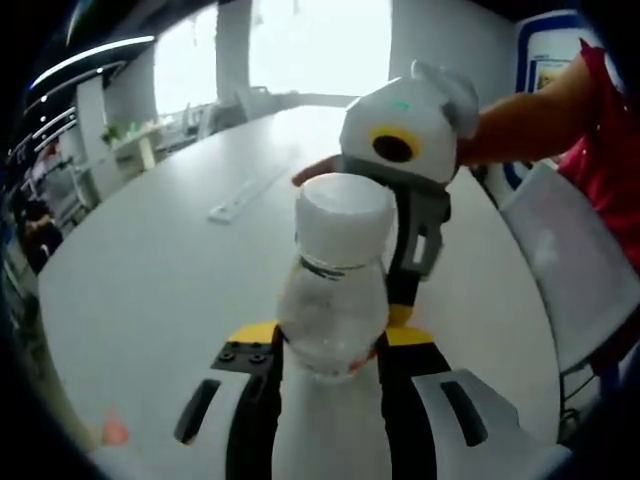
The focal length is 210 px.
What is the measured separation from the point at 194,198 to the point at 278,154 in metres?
0.30

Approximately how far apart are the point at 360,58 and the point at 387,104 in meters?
2.56

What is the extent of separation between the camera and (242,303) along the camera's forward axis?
218mm

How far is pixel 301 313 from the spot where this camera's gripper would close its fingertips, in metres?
0.05

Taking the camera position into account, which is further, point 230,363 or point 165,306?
point 165,306

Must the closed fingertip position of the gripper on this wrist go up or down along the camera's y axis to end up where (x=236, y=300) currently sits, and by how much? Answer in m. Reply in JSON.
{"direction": "down", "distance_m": 0.025}

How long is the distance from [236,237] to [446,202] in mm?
283

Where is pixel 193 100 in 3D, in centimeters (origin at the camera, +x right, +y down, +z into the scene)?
(-216.5, -216.7, 237.4)

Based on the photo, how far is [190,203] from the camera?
1.243 feet

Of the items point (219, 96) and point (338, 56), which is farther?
point (219, 96)

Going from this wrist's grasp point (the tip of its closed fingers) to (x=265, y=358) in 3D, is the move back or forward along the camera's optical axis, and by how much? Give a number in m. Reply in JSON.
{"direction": "back", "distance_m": 0.049}

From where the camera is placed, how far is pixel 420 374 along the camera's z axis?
6.0cm

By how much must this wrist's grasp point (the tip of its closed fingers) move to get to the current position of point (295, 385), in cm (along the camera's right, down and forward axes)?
(-2.7, 8.4, 3.0)

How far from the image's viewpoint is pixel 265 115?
134.8 centimetres

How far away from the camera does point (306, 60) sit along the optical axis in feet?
6.18

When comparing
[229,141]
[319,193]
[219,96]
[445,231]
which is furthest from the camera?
[219,96]

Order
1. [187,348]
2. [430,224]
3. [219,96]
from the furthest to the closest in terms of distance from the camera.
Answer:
[219,96] > [187,348] > [430,224]

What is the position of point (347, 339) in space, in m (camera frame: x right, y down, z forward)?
(0.008, 0.044, 0.081)

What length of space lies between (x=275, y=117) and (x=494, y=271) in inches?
56.72

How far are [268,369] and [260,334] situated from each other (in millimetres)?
27

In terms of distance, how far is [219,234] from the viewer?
307 millimetres

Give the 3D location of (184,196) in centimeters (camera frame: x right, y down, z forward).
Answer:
(-33.1, -9.0, 40.2)

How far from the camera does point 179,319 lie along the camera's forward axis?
0.19m

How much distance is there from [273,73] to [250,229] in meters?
2.73

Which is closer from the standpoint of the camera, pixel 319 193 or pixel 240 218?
pixel 319 193

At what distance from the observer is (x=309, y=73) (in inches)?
78.21

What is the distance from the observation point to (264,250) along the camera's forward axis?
0.29 metres
